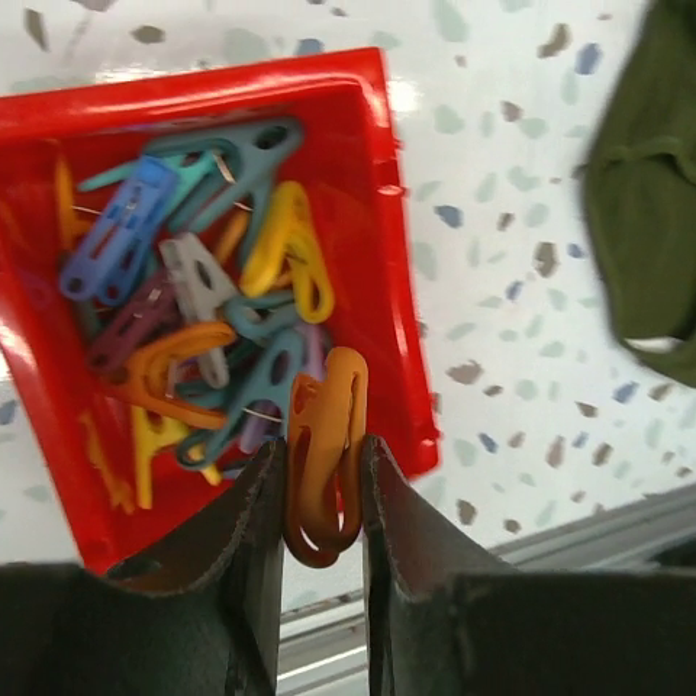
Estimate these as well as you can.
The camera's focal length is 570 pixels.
[request] Answer false or true: the teal clip seen at (x=282, y=305) is to the left of the orange clip seen at (x=145, y=387).
[reply] false
[request] Is it untrue that the teal clip seen at (x=282, y=305) is not left of the orange clip seen at (x=145, y=387)?
[reply] no
